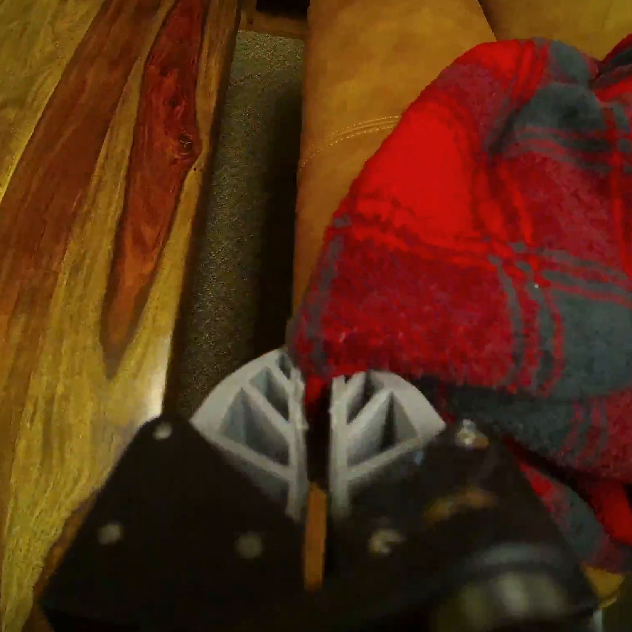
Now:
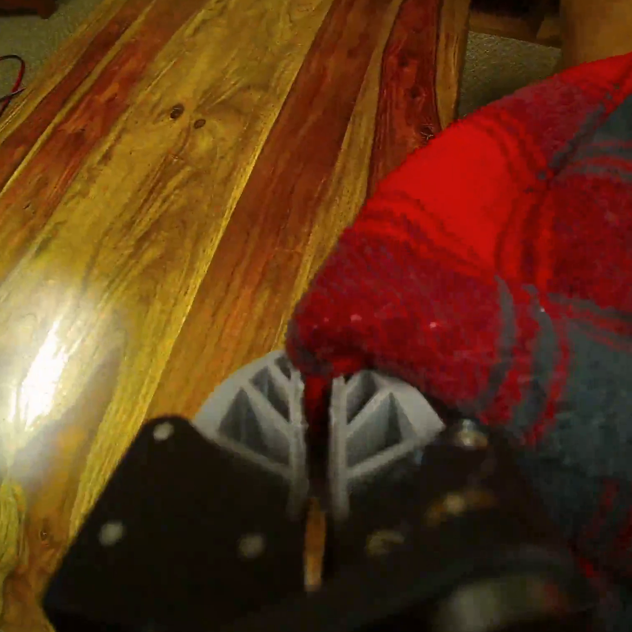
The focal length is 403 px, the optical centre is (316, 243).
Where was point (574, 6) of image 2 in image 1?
[312, 16]
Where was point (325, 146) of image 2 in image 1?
[81, 160]
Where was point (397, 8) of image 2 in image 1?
[162, 18]
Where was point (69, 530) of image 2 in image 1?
out of view
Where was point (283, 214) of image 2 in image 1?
[37, 234]
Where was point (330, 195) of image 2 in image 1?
[85, 209]
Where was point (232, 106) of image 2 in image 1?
out of view
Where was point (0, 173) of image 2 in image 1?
out of view
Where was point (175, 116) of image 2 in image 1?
out of view
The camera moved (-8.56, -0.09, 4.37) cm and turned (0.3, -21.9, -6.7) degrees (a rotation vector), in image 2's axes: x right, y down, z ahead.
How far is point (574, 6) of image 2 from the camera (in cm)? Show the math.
In image 1: (312, 16)
Lens distortion: too large to triangulate
Depth ≈ 41.9 cm
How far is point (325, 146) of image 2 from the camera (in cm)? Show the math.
In image 1: (81, 160)
Lens distortion: too large to triangulate
Depth ≈ 47.5 cm
